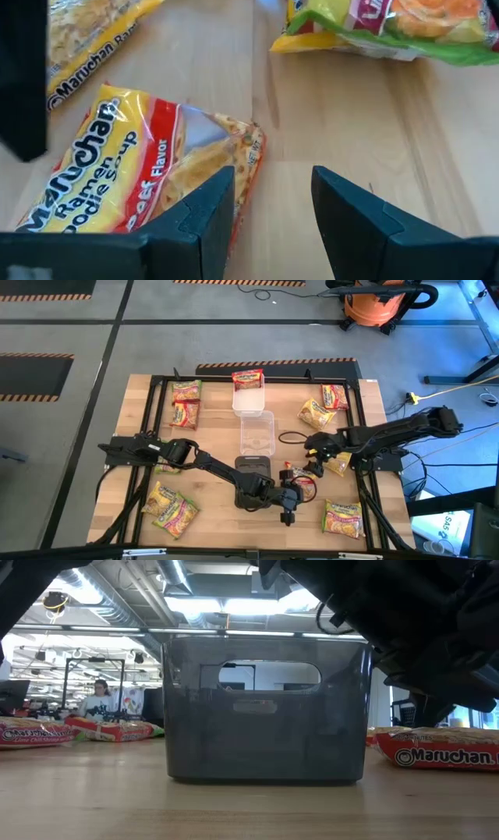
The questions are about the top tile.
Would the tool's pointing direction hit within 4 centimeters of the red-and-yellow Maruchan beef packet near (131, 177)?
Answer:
no
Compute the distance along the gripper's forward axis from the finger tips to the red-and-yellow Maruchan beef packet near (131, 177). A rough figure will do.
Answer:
Something like 4 centimeters.
